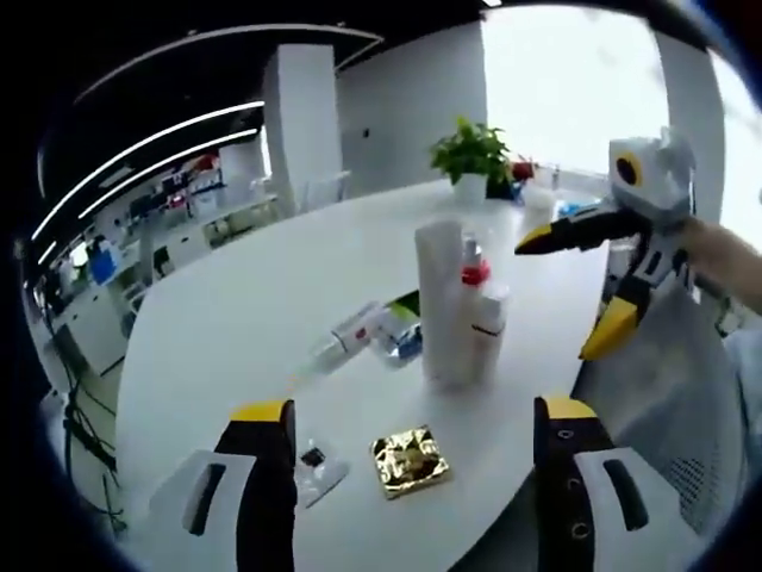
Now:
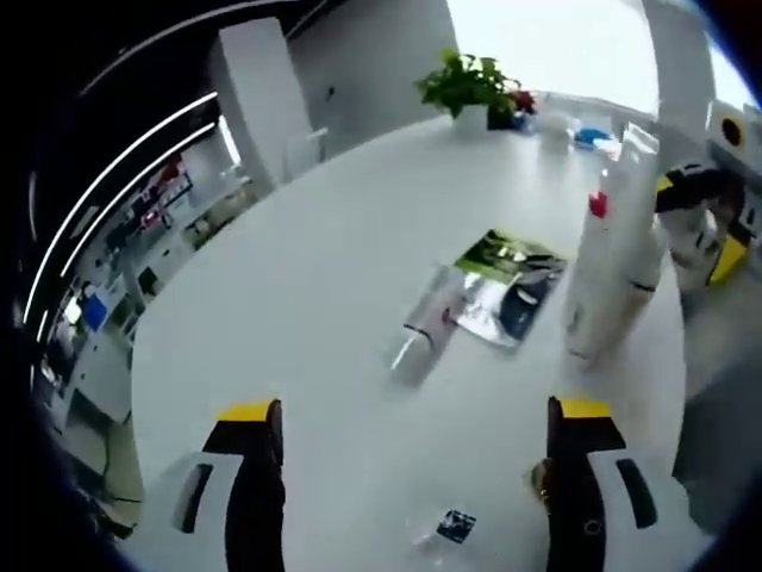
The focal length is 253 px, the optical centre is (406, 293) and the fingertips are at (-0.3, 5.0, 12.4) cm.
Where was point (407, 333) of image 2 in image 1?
[332, 337]
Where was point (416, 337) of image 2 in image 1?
[336, 342]
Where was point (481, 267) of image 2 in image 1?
[404, 310]
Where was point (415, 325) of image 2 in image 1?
[338, 334]
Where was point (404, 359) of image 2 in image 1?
[323, 354]
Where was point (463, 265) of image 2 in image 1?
[392, 306]
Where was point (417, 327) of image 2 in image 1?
[339, 335]
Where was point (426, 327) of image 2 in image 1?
[344, 337]
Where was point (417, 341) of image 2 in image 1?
[336, 345]
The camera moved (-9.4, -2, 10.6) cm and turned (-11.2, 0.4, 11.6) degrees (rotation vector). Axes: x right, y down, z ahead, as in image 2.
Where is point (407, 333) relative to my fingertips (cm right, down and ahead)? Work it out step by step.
Match in image 1: (332, 337)
Lens distortion: too large to triangulate
Depth ≈ 21.4 cm
Right of the camera = (x − centre x) × depth / focal length = (407 − 406) × 21.4 / 253 = 0.1 cm
Down from the camera = (y − centre y) × depth / focal length = (333 − 293) × 21.4 / 253 = 3.4 cm
From the fingertips = (right, down, depth) − fingertips = (0.1, 3.4, 21.4) − (-0.3, 5.0, 12.4) = (0.4, -1.6, 9.0) cm
If I closed now, would that point be between the fingertips? no
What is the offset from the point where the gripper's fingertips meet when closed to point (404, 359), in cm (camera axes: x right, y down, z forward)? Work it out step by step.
Match in image 1: (323, 354)
Lens distortion: too large to triangulate
Depth ≈ 20.7 cm
Right of the camera = (x − centre x) × depth / focal length = (404 − 406) × 20.7 / 253 = -0.2 cm
Down from the camera = (y − centre y) × depth / focal length = (359 − 293) × 20.7 / 253 = 5.4 cm
From the fingertips = (right, down, depth) − fingertips = (-0.2, 5.4, 20.7) − (-0.3, 5.0, 12.4) = (0.1, 0.4, 8.3) cm
If I closed now, would that point be between the fingertips? no
